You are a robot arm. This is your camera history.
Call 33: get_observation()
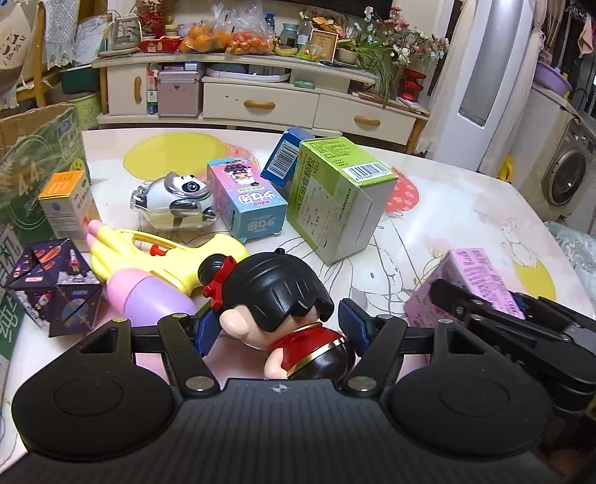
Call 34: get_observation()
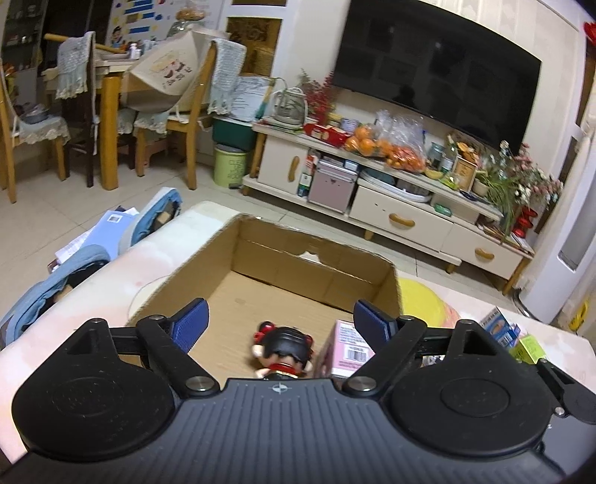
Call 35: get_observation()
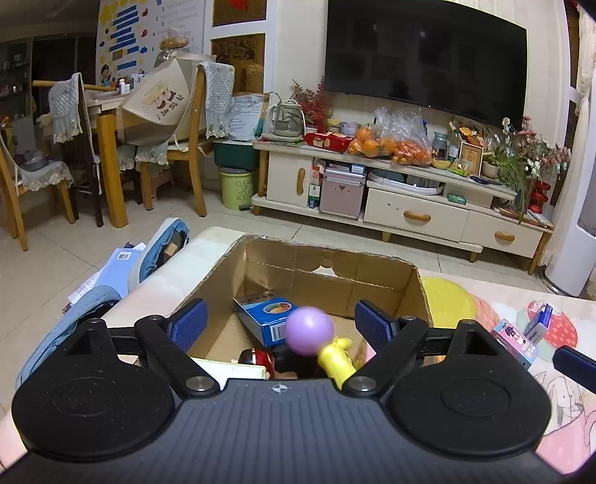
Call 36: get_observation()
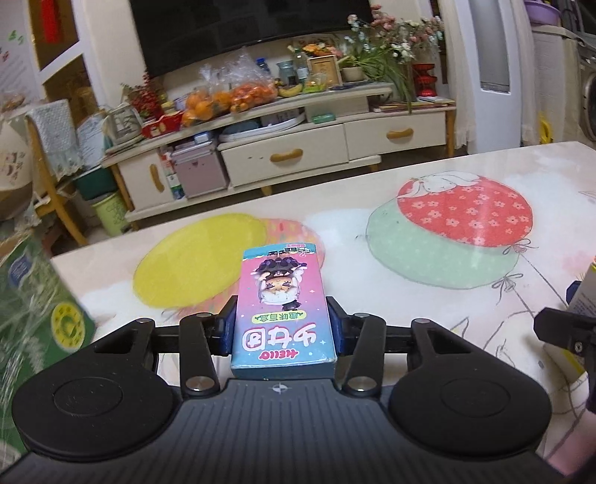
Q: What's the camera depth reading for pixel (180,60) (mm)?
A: 1174 mm
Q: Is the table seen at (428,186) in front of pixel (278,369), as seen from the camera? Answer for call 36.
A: No
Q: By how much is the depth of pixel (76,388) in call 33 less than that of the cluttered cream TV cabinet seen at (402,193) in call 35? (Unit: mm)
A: 1219 mm
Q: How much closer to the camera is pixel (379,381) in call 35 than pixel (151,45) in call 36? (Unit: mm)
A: 1045 mm
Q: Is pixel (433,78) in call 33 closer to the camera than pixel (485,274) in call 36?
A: No
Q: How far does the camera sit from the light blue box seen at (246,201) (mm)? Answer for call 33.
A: 225 mm
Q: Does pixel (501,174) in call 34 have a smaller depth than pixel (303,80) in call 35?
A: Yes
